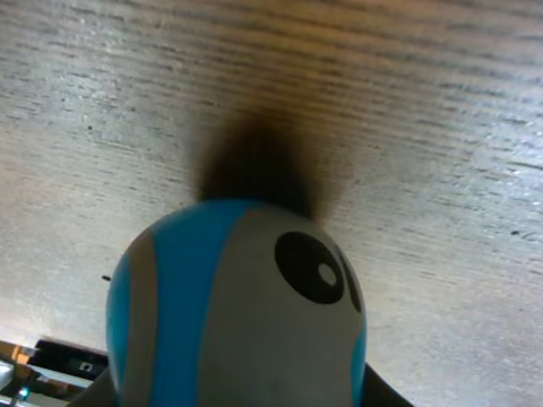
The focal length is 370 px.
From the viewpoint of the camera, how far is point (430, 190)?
75 millimetres

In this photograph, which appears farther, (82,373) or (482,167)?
(82,373)

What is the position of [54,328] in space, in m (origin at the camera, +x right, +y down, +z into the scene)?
(-0.149, 0.086, 0.240)

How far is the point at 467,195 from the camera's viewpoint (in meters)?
0.074

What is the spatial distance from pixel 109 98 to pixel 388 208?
0.062 meters

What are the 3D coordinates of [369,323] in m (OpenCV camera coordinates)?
(0.035, 0.044, 0.135)

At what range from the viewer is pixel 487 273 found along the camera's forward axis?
0.095m

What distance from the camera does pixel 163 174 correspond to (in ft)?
0.279

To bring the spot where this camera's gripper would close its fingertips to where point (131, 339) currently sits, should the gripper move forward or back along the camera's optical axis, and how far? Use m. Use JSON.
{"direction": "back", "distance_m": 0.040}

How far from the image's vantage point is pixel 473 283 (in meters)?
0.100

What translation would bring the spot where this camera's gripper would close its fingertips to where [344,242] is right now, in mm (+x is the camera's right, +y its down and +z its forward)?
(27, -24, 1)

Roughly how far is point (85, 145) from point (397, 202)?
0.070 metres

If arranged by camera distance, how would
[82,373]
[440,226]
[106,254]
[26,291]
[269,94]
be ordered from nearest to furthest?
[269,94]
[440,226]
[106,254]
[26,291]
[82,373]

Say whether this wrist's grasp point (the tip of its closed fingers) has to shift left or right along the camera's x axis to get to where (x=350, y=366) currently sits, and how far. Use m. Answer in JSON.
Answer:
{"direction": "right", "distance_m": 0.021}

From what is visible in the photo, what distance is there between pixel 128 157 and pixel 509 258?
0.091m

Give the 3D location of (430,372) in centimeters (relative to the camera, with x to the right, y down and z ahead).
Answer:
(7.0, 7.5, 16.7)

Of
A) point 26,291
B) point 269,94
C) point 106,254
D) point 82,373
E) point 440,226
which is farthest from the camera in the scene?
point 82,373

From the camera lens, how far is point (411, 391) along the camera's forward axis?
0.656 ft

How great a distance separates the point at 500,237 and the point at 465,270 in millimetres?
16

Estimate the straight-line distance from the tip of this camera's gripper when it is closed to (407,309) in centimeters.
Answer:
5.7

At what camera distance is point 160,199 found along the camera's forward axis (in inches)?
3.69

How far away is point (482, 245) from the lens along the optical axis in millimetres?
87

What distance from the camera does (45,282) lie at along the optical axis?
0.539 ft

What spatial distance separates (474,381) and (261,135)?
15.9 cm

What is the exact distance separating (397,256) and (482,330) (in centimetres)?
5.3

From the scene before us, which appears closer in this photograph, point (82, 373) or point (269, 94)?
point (269, 94)

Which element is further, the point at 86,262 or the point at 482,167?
the point at 86,262
